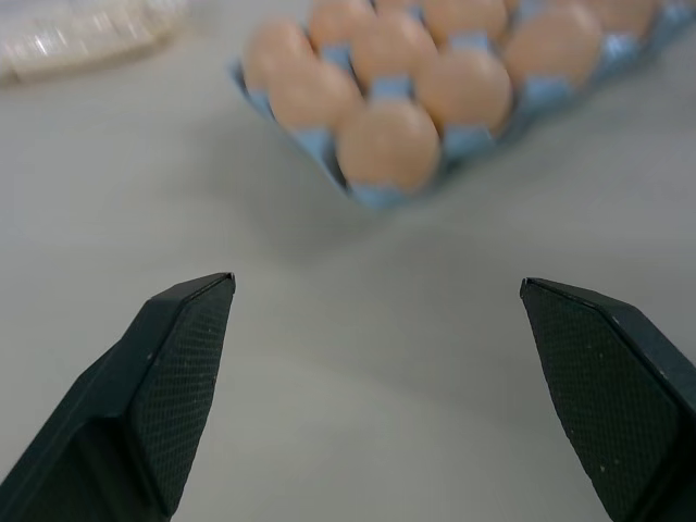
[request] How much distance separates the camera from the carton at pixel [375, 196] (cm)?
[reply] 19
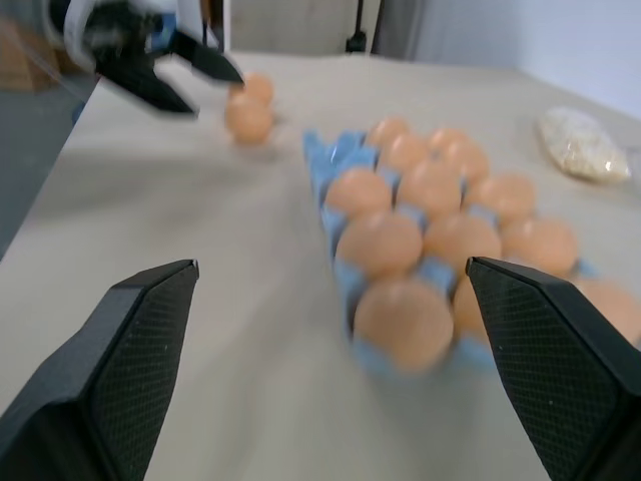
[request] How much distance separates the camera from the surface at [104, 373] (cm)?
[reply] 6
